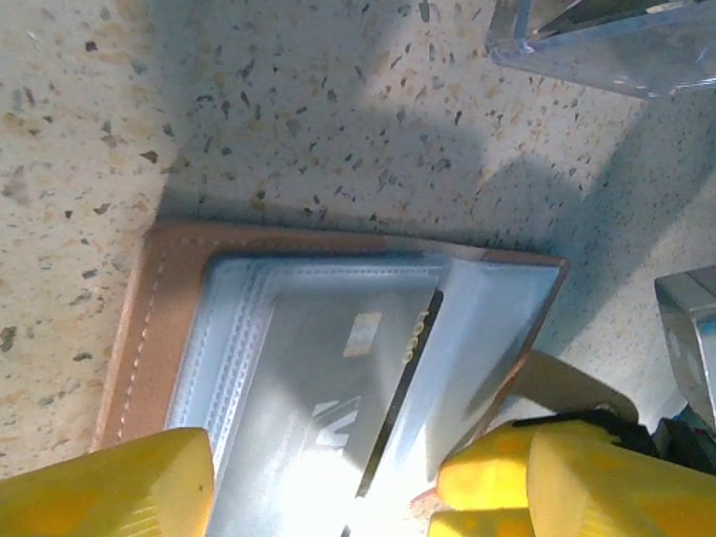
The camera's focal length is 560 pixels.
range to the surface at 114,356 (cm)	9.9
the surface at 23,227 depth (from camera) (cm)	8.0
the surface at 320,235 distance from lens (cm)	11.9
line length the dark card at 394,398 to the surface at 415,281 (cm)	3.7
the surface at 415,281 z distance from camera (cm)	13.3
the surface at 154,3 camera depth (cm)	7.8
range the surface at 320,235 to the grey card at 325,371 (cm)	3.0
